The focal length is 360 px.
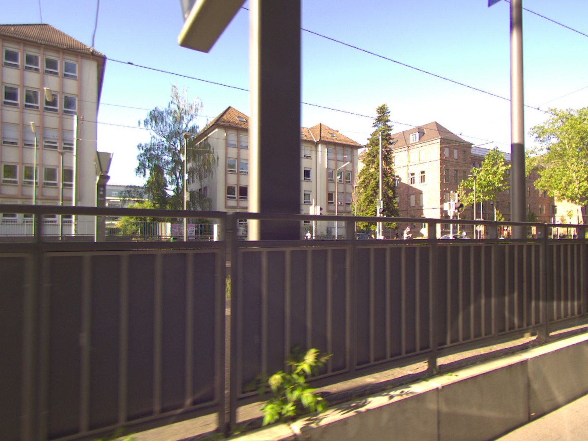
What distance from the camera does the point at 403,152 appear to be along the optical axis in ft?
217

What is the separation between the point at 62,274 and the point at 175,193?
31.7 metres

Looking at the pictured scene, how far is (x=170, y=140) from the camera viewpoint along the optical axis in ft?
138

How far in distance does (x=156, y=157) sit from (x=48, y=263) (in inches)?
1084

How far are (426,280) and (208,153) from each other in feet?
128

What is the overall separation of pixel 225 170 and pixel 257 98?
147ft

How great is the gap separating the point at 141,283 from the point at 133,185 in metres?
37.9

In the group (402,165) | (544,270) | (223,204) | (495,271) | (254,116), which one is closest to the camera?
(254,116)

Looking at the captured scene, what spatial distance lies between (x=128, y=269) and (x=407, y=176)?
61.9 meters

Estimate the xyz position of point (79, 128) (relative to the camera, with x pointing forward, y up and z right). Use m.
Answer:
(33.61, 8.27, -20.04)

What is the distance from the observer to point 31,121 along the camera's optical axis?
3174 cm

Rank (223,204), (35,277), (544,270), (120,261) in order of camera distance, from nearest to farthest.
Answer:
(544,270), (35,277), (120,261), (223,204)

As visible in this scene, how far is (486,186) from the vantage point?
2854cm

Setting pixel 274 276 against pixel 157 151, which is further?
pixel 157 151

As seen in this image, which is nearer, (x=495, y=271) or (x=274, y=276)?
(x=495, y=271)

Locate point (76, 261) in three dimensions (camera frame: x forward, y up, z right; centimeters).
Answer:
(1459, -160, -881)

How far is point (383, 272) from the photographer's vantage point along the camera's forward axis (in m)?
2.16

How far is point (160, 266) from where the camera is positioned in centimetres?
1025

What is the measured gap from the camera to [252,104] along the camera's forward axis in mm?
1938

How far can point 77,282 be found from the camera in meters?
9.20

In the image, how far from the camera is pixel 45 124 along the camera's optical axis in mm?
32402

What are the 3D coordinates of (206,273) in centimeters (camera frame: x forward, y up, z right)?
(1093, -155, -265)

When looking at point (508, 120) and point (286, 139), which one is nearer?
point (286, 139)
